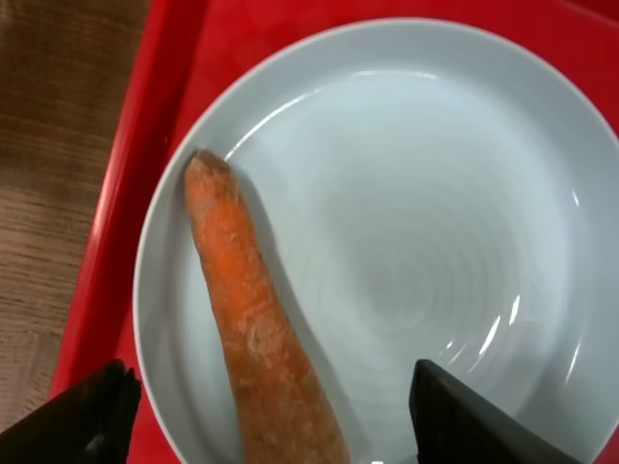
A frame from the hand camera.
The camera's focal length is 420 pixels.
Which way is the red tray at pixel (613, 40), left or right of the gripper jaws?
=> right
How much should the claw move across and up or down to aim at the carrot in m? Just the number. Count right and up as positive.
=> [0.006, -0.038]
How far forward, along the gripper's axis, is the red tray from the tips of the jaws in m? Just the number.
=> 0.121
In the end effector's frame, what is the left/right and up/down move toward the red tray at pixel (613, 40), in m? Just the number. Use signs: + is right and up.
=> [0.143, 0.068]
